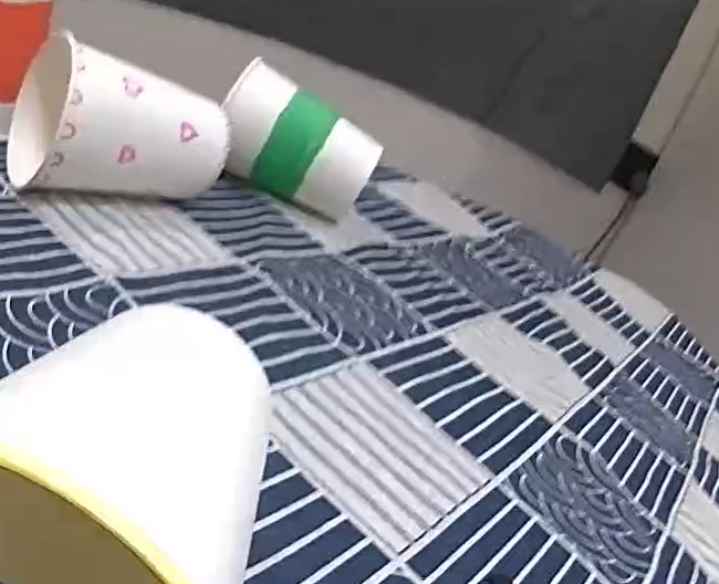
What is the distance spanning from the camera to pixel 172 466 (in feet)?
0.312

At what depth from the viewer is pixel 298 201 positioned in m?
0.401

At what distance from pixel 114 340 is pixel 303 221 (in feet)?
0.871

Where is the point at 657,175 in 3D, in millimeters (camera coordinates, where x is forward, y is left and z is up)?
(1124, -533, 221)

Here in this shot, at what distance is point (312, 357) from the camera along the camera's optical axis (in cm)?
26.9

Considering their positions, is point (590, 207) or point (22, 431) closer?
point (22, 431)

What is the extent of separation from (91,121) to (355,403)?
0.522ft

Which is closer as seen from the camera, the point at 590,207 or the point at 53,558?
the point at 53,558

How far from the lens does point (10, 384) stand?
0.326 feet

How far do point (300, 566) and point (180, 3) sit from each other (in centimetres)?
97.2

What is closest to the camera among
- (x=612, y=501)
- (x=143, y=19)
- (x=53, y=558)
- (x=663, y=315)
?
(x=53, y=558)

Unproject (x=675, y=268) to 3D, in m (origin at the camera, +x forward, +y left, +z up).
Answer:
(1.005, -0.504, 0.055)

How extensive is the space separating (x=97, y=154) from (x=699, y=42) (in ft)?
3.673

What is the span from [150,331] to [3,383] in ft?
0.143

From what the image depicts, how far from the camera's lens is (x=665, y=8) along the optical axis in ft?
3.306

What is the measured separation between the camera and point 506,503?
24.6 cm

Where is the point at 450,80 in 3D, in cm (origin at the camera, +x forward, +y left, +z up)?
(104.9, -15.3, 33.8)

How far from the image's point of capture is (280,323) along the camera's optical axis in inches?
10.98

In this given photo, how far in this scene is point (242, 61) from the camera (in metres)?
1.008

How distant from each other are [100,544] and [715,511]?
0.360m

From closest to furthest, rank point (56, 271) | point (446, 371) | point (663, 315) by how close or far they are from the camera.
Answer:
point (56, 271) → point (446, 371) → point (663, 315)

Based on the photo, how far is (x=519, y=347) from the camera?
37.7cm
